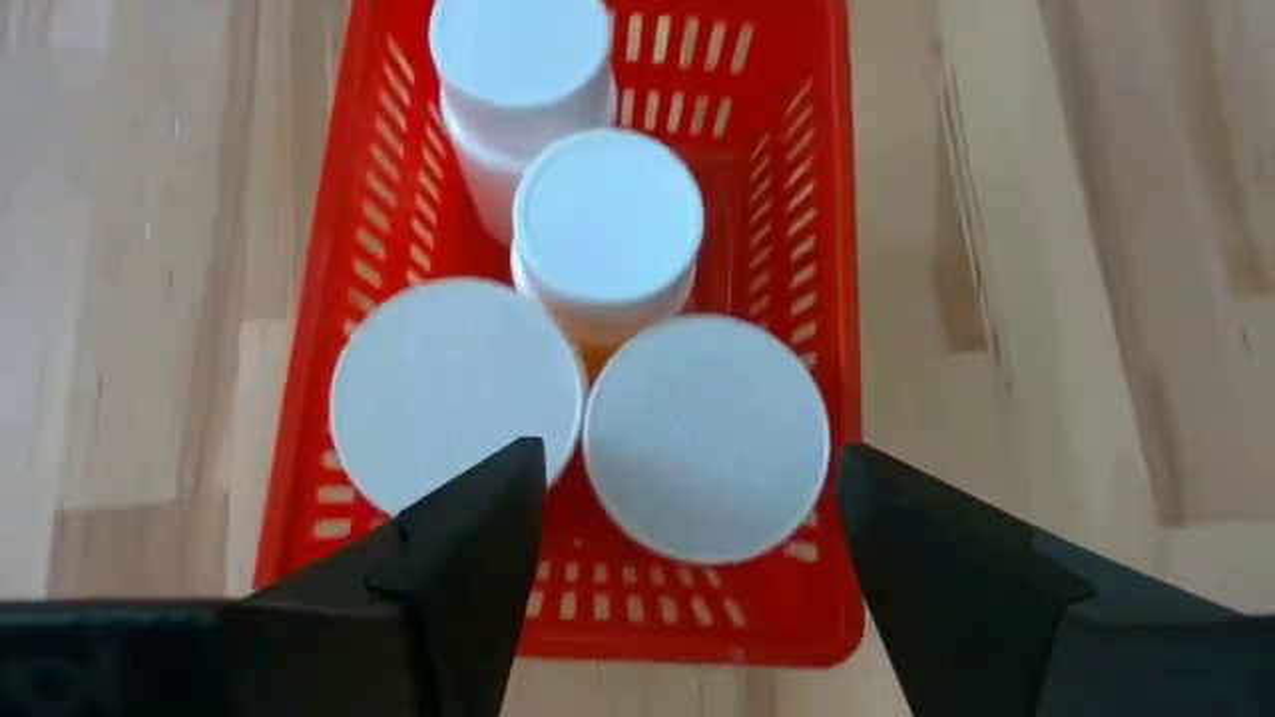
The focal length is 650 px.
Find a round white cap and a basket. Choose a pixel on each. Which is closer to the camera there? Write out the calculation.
Round white cap: at (608, 202), depth ≈ 11.9 cm
Basket: at (732, 66), depth ≈ 17.1 cm
Depths: 11.9 < 17.1
Closer: round white cap
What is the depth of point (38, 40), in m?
0.196
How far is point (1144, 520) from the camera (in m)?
0.188
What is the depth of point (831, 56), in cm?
14.7
